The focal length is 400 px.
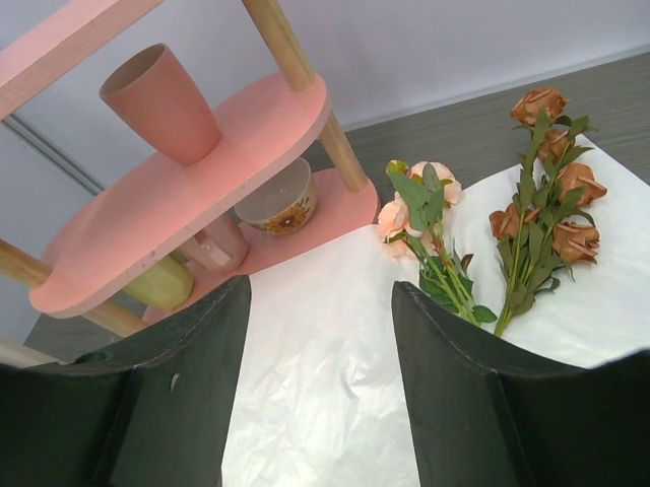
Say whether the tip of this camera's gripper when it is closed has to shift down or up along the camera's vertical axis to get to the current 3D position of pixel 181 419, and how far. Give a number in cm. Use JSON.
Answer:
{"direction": "down", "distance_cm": 1.9}

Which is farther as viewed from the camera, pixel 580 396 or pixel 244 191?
pixel 244 191

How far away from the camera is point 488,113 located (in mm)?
574

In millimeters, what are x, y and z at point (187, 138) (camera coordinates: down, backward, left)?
(-108, -409, 143)

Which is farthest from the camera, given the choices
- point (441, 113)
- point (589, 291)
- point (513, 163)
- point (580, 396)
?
point (441, 113)

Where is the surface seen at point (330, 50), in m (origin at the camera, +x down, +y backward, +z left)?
(-0.299, -0.612, -0.006)

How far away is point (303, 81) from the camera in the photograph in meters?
0.424

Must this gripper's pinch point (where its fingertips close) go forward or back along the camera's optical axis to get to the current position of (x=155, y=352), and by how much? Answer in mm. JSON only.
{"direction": "back", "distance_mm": 70}

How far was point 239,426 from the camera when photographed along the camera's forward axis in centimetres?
42.5

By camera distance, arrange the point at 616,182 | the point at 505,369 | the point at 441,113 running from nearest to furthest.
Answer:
1. the point at 505,369
2. the point at 616,182
3. the point at 441,113

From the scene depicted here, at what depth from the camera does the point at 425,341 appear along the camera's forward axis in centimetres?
10.1

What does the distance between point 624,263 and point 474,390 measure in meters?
0.400

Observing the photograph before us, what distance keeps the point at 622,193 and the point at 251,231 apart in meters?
0.455

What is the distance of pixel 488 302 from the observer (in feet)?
1.335

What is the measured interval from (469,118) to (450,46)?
0.110 metres

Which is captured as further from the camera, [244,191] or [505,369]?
[244,191]

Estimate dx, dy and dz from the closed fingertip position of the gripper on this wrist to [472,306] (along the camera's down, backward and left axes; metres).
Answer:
(0.044, -0.235, -0.145)

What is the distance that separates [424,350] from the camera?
0.101 meters

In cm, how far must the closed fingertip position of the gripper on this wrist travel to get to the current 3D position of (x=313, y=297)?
33.5

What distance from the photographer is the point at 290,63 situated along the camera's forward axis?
1.340 ft

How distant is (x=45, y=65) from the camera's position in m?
0.261

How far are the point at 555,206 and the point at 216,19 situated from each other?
0.537 metres

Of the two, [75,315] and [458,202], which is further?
[458,202]

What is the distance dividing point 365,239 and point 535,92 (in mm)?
247

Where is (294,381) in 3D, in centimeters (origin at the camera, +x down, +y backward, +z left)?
(15.2, -43.5, 3.6)

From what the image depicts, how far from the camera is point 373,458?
0.370 metres

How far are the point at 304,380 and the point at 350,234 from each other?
7.29 inches
